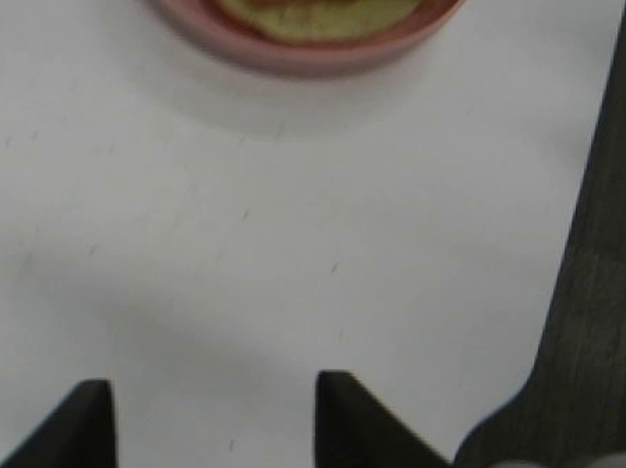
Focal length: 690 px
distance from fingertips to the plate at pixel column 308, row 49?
294 millimeters

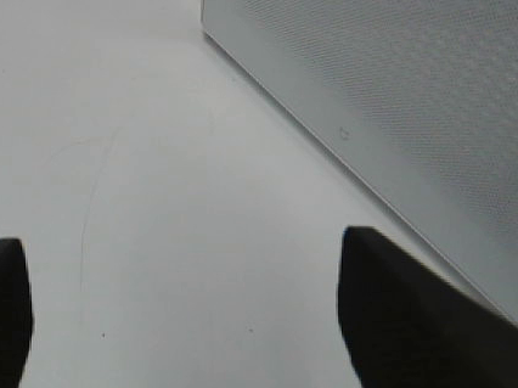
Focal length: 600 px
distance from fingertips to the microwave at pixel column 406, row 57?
276 millimeters

